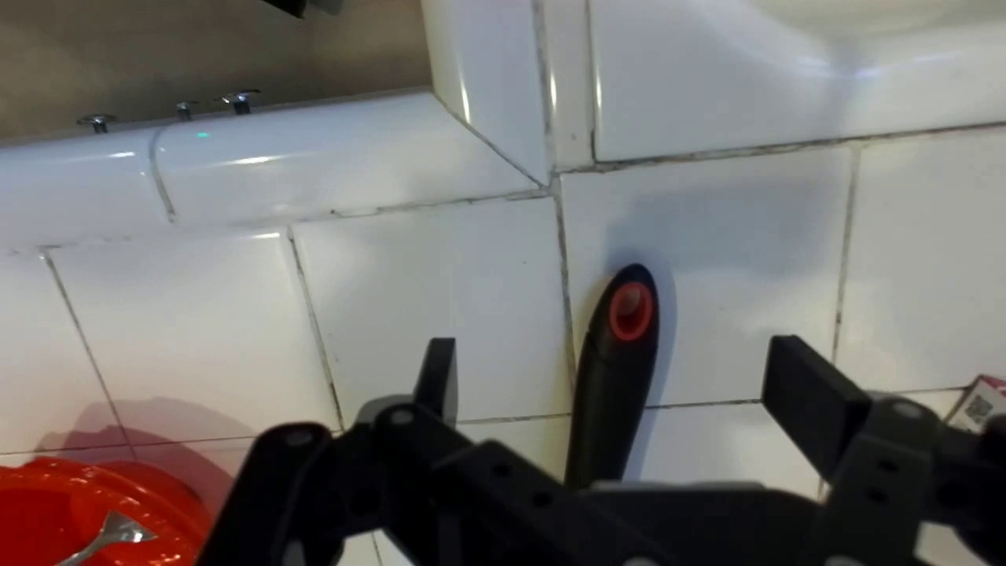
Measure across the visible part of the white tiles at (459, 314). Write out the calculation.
Real size ~ 10.8 cm
Edge pixels: (319, 328), (564, 305)
Size in pixels = sqrt((564 - 319)**2 + (328 - 305)**2) = 246 px
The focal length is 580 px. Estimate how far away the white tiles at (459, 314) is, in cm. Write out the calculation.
Distance = focal length * real size / size in pixels = 580 * 10.8 / 246 = 25.5 cm
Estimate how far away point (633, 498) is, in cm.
9.5
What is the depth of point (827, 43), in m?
0.208
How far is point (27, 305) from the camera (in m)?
0.262
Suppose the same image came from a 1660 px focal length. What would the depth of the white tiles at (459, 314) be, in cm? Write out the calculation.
Distance = focal length * real size / size in pixels = 1660 * 10.8 / 246 = 72.9 cm
